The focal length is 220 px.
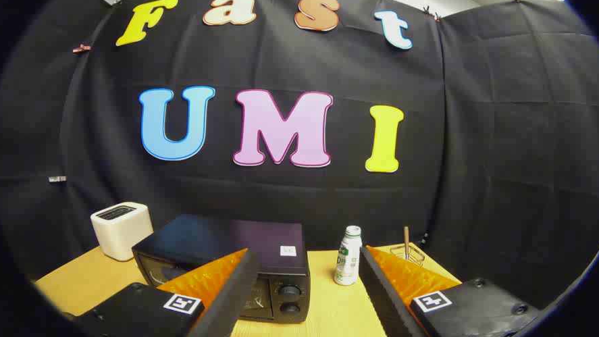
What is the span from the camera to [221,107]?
0.752 meters

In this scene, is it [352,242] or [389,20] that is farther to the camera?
[389,20]

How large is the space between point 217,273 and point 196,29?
1.028 m

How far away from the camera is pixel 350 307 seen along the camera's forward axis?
402mm

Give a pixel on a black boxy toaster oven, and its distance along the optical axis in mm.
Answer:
(262, 241), 411 mm

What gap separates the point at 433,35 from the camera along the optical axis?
85.7 cm

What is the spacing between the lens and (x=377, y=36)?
0.820m

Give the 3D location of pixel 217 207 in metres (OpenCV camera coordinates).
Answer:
(-0.309, 0.171, 0.786)

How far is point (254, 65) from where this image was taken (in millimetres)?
754

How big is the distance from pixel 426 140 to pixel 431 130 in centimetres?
6.5

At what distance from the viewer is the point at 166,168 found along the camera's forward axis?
74.0 cm

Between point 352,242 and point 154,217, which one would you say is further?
point 154,217

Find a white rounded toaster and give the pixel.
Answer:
[121,230]

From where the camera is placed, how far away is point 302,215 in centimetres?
83.6

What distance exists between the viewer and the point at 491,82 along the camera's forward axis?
63.4 cm

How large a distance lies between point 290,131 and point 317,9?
26.96 inches

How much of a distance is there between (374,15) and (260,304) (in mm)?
1322

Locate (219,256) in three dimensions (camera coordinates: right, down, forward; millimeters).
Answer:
(-138, 172, 333)

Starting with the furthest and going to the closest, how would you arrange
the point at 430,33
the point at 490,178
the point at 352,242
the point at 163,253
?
the point at 430,33 → the point at 490,178 → the point at 352,242 → the point at 163,253
